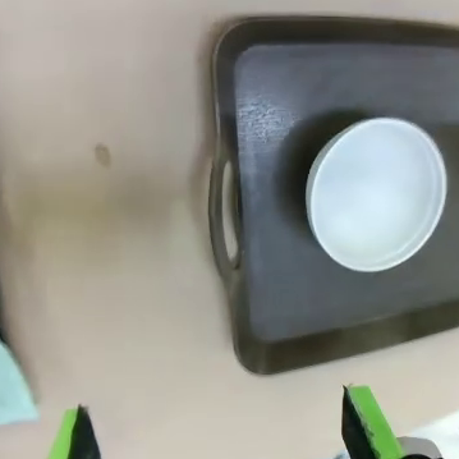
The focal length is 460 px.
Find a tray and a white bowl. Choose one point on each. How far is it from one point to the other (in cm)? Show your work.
Tray: at (292, 78), depth ≈ 33.8 cm
White bowl: at (377, 178), depth ≈ 37.0 cm
Offset across the image ≈ 10.2 cm
Depth offset = 37.0 − 33.8 = 3.2 cm
Distance = √(offset across the image² + depth offset²) = √(10.2² + 3.2²) = 10.7 cm
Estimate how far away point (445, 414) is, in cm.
52.8
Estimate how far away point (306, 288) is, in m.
0.402
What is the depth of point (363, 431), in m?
0.125
